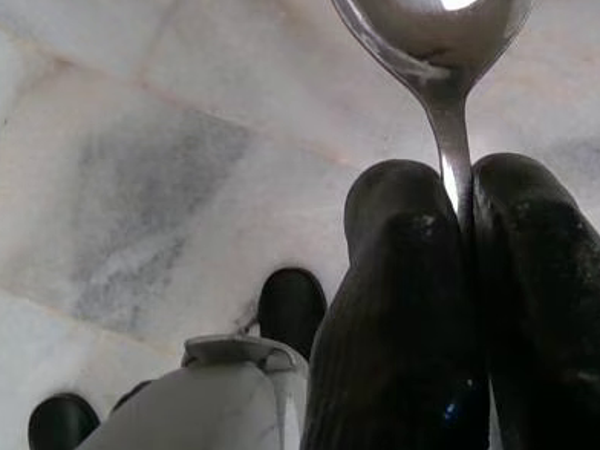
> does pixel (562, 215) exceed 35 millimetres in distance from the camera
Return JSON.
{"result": true}
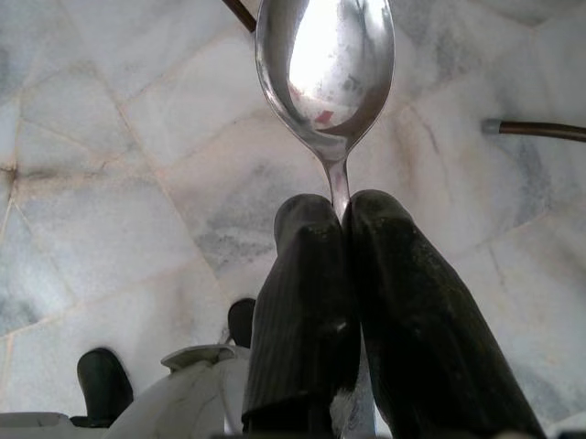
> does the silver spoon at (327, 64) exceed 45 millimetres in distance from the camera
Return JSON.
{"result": true}
